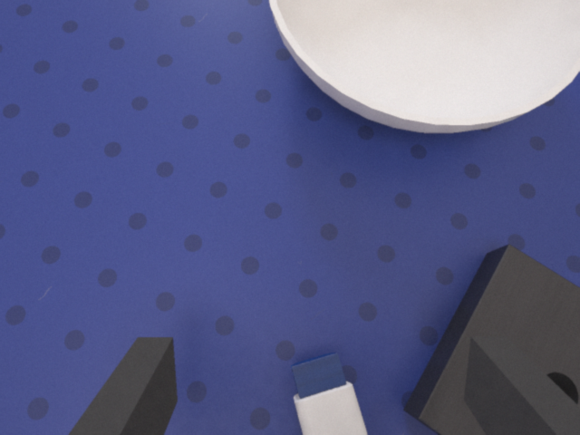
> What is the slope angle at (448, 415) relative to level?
Approximately 0 deg
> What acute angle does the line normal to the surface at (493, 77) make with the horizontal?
Approximately 60 deg
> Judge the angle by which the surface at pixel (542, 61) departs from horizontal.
Approximately 50 deg
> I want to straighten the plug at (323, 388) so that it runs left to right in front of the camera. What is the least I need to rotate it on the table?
Approximately 74 deg
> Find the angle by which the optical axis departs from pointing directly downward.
Approximately 17 deg
